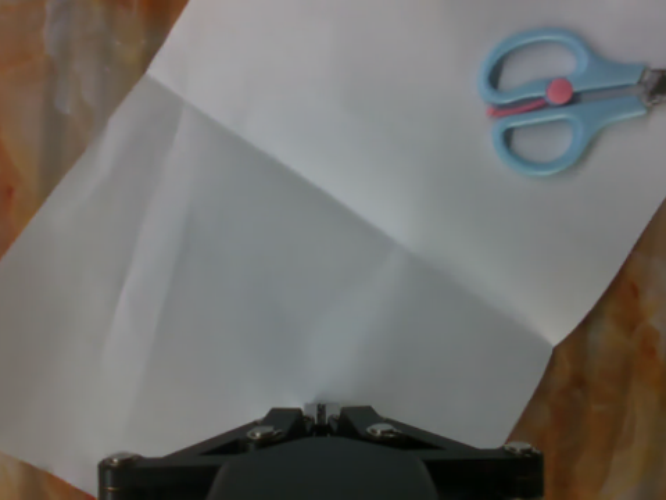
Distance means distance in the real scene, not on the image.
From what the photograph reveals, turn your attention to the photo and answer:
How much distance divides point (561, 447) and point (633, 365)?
4.8cm

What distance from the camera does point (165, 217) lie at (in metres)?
0.266

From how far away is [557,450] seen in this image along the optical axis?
283 mm

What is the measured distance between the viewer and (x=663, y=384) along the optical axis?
0.279 meters

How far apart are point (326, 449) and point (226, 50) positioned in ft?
0.619

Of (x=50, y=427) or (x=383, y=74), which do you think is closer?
(x=383, y=74)

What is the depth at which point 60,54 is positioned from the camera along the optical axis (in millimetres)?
259

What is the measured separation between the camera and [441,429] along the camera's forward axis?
0.914ft

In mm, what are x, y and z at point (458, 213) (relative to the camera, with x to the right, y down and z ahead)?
(53, -16, 266)

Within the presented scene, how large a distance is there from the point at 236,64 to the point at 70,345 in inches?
5.53

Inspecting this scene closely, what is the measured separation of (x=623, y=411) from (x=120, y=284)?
9.00 inches

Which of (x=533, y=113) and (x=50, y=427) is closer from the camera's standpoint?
(x=533, y=113)

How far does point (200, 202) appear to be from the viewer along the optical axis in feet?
0.869

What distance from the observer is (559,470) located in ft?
0.934

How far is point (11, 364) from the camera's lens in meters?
0.277

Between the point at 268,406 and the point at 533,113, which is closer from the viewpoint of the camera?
the point at 533,113

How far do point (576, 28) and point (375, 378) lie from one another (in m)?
0.168

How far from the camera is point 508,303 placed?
0.893 feet

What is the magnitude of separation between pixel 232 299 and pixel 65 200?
82 millimetres

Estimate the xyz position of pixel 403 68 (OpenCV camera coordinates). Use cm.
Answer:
(2.9, -7.4, 25.7)

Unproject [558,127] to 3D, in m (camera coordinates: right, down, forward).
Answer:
(0.093, -0.051, 0.259)
